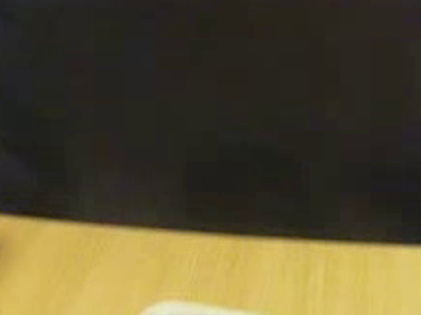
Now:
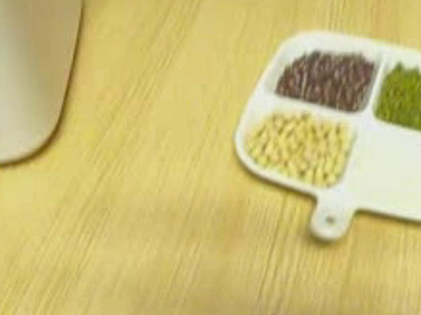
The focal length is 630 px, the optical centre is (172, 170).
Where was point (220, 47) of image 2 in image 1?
[97, 310]
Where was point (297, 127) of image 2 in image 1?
out of view
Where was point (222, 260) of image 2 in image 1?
out of view
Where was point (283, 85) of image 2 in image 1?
out of view
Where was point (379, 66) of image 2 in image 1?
out of view
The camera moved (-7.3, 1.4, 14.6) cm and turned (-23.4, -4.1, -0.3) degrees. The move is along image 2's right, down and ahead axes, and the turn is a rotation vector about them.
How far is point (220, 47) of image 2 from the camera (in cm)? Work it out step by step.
Match in image 1: (97, 310)
Lens distortion: too large to triangulate
Estimated depth ≈ 52.6 cm
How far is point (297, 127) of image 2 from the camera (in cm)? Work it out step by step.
Match in image 1: out of view, so can't triangulate
Estimated depth ≈ 42.8 cm
